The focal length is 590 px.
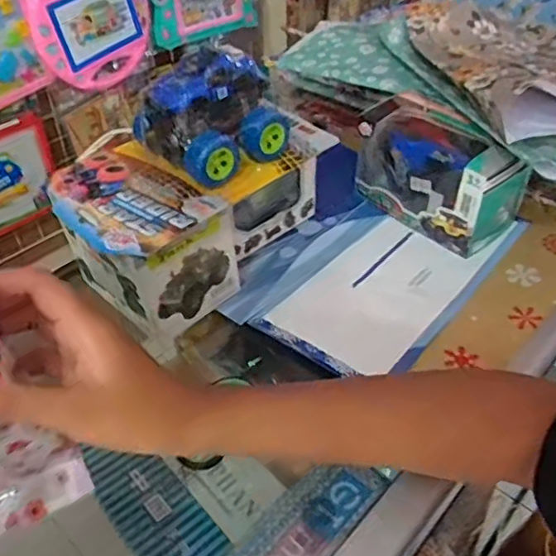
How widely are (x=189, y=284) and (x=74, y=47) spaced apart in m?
0.942

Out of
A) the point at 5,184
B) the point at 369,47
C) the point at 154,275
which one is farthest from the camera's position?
the point at 5,184

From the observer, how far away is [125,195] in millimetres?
433

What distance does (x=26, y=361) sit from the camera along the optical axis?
0.322m

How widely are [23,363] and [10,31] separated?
3.324ft

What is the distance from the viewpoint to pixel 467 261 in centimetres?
50.5

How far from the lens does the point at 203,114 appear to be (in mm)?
417

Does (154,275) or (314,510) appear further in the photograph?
(314,510)

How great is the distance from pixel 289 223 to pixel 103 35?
91.5cm

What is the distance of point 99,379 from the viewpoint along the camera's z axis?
27.8 centimetres

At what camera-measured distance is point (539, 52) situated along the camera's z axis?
630mm

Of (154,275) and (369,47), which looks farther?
(369,47)

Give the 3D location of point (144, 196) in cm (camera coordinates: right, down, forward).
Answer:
(-9.8, -6.0, 43.1)

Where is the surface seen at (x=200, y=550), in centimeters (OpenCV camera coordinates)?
(-7.3, 25.6, 55.0)

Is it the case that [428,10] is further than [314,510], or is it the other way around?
[428,10]

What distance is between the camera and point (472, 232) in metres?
0.492

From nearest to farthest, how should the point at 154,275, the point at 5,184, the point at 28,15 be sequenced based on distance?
the point at 154,275 → the point at 28,15 → the point at 5,184

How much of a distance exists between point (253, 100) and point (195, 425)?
255 millimetres

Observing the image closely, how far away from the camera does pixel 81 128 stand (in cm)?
128.9

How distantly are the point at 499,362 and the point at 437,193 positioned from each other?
15.2 cm

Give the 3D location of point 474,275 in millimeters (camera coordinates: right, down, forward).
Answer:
(163, -2, 487)

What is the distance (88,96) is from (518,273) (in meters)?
1.043

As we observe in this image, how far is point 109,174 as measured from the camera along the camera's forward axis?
0.453m
